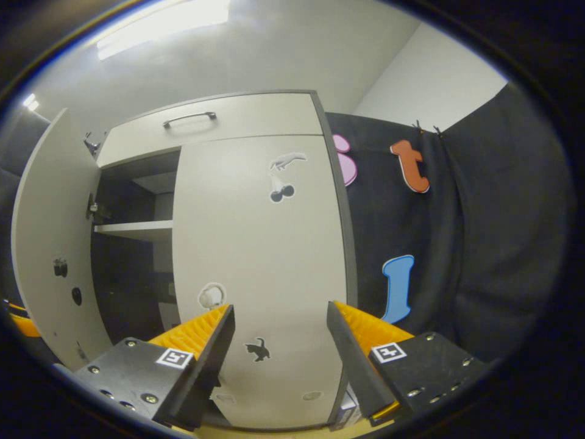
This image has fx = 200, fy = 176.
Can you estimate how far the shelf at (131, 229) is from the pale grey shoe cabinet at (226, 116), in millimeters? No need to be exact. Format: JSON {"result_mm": 304}
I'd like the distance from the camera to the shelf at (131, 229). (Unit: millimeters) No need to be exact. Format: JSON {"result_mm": 277}
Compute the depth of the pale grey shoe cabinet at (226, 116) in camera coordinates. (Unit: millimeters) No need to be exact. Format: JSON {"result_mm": 313}
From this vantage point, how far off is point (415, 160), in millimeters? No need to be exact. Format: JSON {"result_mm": 675}
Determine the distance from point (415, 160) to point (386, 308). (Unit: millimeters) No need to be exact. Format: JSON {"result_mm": 662}
